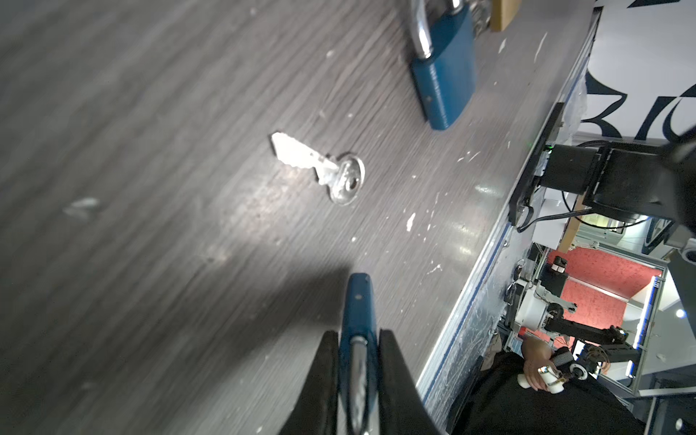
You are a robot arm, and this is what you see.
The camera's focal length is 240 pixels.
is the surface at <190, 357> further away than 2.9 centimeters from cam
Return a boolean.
True
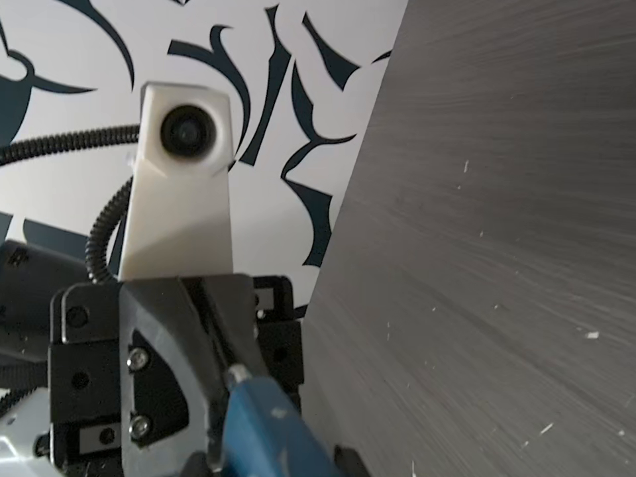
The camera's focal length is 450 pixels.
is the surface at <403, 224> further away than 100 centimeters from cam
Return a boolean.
False
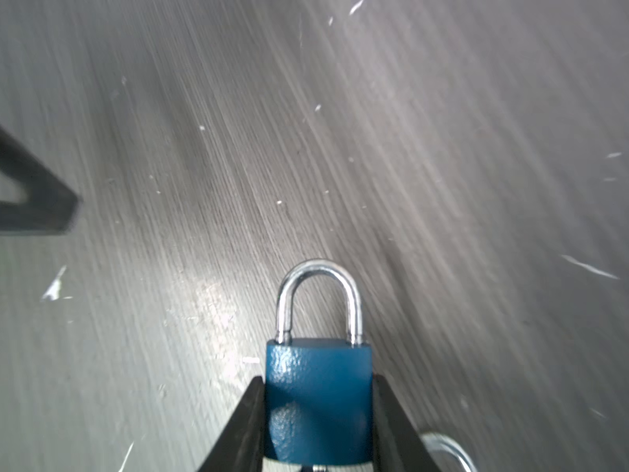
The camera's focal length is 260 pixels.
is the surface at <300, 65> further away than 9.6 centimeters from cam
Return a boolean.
True
